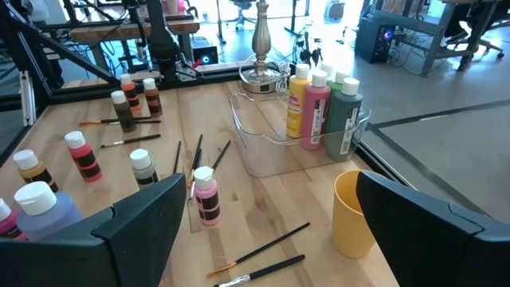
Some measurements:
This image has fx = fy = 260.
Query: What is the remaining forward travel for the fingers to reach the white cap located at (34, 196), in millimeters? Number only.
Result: 117
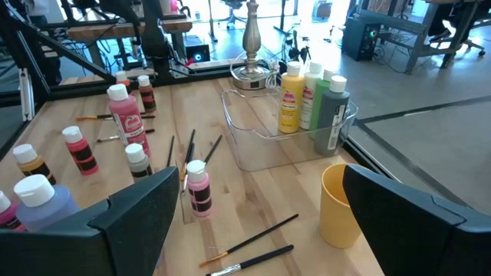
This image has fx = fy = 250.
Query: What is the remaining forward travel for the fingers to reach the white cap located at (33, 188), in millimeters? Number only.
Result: 117
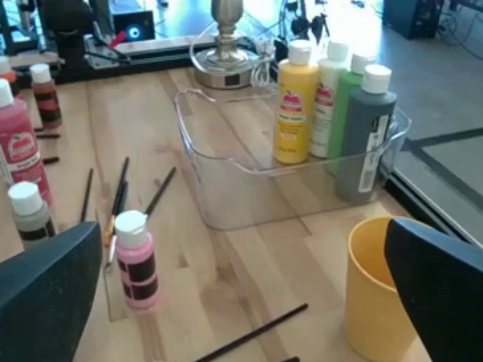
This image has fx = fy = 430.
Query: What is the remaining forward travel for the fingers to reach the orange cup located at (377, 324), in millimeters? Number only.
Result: 173
